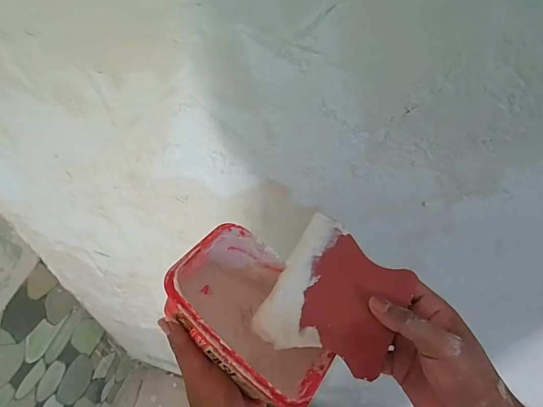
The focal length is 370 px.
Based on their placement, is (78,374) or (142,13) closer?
(142,13)

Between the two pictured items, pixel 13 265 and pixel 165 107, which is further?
pixel 13 265

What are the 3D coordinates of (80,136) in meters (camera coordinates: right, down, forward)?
(-0.258, -0.091, 0.496)

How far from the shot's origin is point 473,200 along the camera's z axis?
387mm

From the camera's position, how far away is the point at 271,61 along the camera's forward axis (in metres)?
0.324

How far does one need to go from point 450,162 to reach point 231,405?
0.303m

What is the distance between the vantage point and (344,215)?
455 millimetres

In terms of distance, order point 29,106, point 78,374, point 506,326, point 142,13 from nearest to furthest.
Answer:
point 142,13 < point 29,106 < point 506,326 < point 78,374

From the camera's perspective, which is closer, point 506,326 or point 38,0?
point 38,0

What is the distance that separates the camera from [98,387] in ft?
4.777

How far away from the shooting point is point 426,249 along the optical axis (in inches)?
18.48

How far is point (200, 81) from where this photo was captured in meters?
0.364

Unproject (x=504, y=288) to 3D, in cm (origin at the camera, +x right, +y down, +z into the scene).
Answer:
(31.7, 11.5, 49.9)

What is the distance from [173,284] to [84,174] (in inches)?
14.25

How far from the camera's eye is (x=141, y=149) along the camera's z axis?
47.9 centimetres

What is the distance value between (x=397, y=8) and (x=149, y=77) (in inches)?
9.63

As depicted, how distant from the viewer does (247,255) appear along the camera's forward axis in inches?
14.80

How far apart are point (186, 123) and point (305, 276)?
8.59 inches

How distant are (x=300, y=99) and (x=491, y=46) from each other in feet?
0.512

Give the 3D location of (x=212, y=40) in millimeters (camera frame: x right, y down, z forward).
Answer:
(-52, -143, 324)

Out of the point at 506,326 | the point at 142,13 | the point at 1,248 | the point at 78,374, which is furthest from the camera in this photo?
the point at 78,374

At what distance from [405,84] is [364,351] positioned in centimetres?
22.6

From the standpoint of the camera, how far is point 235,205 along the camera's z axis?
51.4 centimetres
